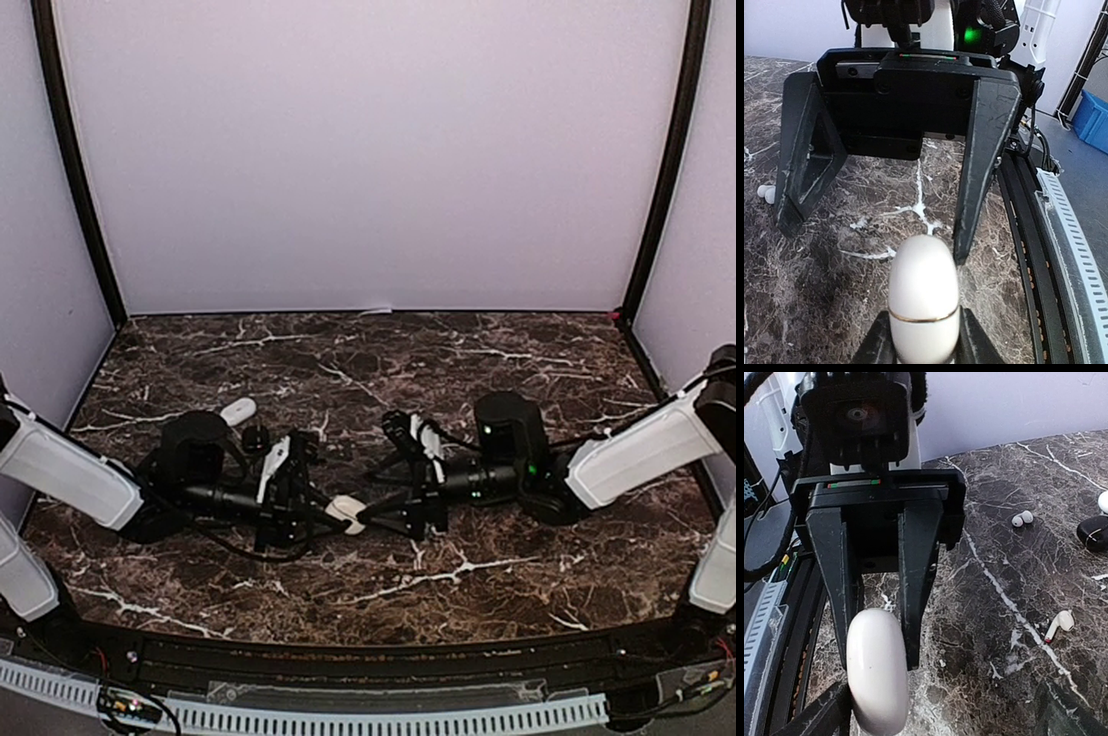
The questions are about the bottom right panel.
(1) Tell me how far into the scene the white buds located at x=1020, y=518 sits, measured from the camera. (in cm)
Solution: 32.6 cm
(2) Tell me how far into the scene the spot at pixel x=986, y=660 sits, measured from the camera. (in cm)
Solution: 21.3 cm
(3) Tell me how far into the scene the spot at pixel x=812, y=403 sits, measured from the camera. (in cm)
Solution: 7.3 cm
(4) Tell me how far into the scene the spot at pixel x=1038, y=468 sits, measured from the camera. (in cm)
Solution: 44.0 cm
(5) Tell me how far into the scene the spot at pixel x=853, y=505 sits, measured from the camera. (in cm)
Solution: 13.5 cm
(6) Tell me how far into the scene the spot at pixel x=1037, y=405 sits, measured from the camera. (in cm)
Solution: 55.0 cm
